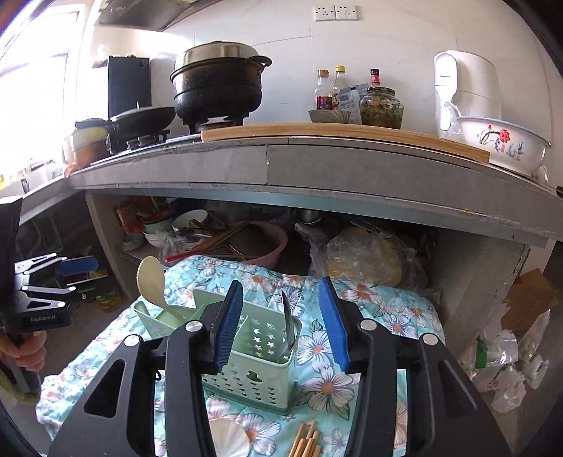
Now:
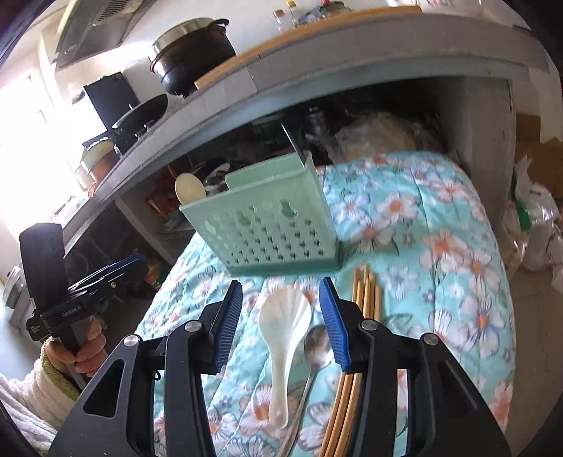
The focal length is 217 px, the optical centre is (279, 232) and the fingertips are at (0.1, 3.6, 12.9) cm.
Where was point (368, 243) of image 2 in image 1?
[322, 398]
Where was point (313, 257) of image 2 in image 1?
[264, 402]
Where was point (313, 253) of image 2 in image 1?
[265, 400]
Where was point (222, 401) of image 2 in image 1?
out of view
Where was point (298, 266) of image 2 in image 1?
[246, 400]
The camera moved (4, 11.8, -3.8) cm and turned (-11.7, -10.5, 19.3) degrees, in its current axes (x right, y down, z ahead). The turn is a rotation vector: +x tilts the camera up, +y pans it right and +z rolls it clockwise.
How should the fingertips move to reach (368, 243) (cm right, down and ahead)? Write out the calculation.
Match in image 1: (322, 398)
Lens distortion: too large to triangulate
Estimated depth ≈ 26.5 cm
Right of the camera ≈ 11.6 cm
Down from the camera ≈ 1.4 cm
Offset = (right, down, depth) − fingertips = (11.6, 1.4, 26.5) − (0.1, 3.6, 12.9) = (11.5, -2.2, 13.6) cm
Between the fingers? no
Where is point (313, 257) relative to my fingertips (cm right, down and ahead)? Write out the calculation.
Match in image 1: (264, 402)
Lens distortion: too large to triangulate
Estimated depth ≈ 27.4 cm
Right of the camera ≈ 4.4 cm
Down from the camera ≈ 3.3 cm
Offset = (right, down, depth) − fingertips = (4.4, 3.3, 27.4) − (0.1, 3.6, 12.9) = (4.3, -0.3, 14.5) cm
Between the fingers? no
